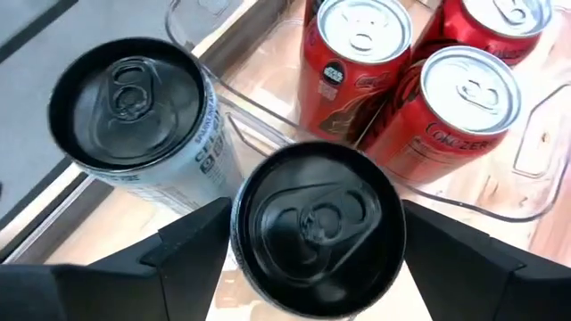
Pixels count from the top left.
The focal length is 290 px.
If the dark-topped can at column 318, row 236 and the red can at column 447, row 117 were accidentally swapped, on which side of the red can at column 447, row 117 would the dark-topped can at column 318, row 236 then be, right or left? right
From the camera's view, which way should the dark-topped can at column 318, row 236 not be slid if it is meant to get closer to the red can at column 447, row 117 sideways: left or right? left
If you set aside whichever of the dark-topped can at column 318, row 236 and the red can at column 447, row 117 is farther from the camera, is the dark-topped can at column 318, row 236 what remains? yes
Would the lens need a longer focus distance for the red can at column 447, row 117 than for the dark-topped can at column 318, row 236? yes
